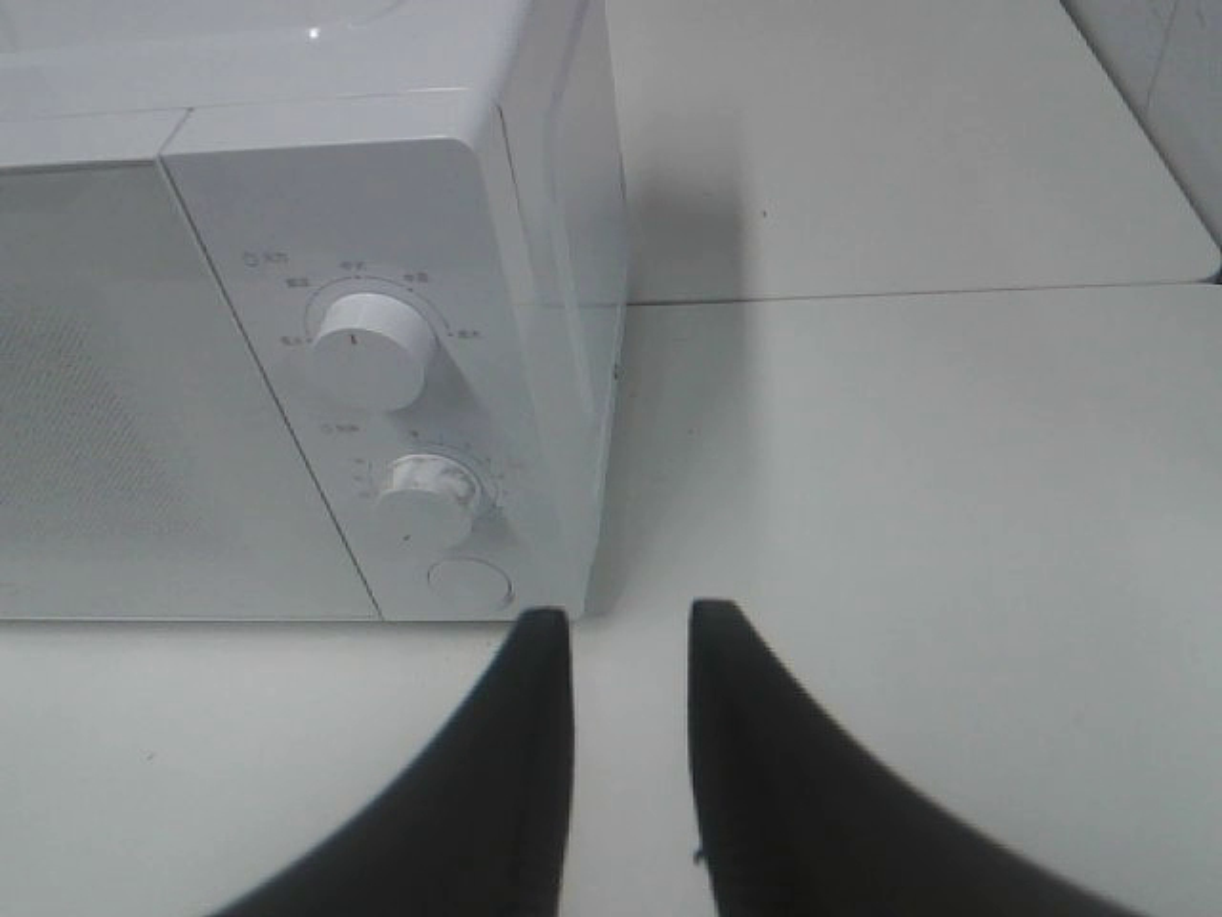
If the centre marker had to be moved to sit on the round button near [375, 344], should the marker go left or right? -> left
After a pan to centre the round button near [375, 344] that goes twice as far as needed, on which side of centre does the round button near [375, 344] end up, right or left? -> right
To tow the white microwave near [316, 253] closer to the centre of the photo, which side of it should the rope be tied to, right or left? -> right
